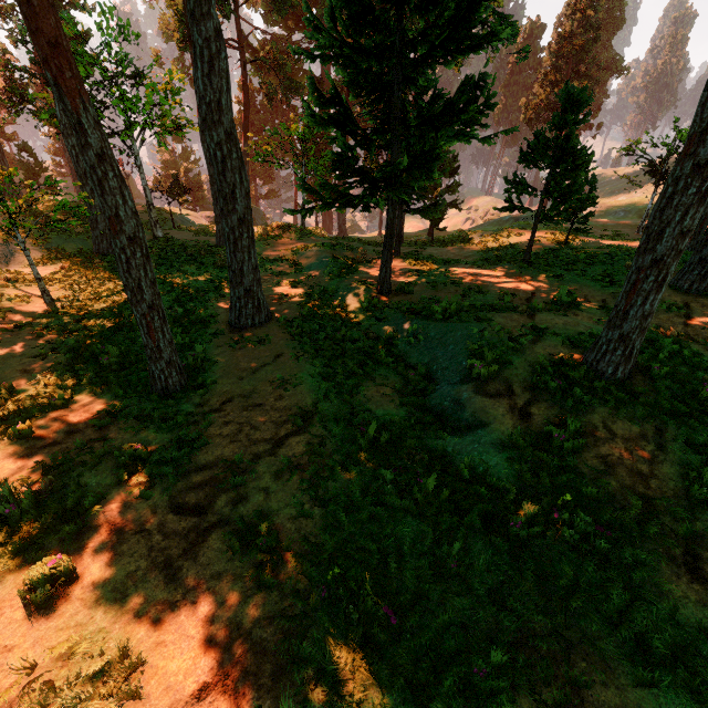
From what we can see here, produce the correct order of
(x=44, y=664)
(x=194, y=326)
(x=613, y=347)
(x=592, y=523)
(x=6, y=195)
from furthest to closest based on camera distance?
1. (x=6, y=195)
2. (x=194, y=326)
3. (x=613, y=347)
4. (x=592, y=523)
5. (x=44, y=664)

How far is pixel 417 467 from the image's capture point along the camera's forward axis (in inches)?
249

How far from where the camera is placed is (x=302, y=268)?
17906mm

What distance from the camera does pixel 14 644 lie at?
163 inches

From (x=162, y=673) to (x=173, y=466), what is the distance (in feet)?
10.6

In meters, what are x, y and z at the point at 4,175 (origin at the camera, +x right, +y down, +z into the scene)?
(-12.46, -6.38, 12.63)

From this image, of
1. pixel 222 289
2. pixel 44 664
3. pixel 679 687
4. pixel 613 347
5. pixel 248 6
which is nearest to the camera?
pixel 679 687

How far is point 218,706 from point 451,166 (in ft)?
117

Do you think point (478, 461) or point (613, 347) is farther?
point (613, 347)

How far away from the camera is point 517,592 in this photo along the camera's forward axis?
15.0ft

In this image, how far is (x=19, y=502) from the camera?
18.3 ft

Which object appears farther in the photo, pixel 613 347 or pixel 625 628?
pixel 613 347

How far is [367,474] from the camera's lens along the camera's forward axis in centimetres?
623

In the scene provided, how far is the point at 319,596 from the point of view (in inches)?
174

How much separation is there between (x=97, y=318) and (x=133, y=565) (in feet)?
34.7

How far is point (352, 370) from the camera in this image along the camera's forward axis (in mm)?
9281

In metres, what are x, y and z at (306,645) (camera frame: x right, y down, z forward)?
(-0.53, 3.31, 4.02)

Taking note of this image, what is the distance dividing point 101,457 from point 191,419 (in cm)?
171

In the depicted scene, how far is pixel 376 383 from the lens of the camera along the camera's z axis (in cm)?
879

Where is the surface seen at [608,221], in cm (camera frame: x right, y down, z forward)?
(2564, -1329, 3559)

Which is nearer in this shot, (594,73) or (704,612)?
(704,612)

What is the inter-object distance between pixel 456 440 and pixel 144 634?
5.35 metres

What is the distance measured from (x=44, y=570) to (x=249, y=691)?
326cm
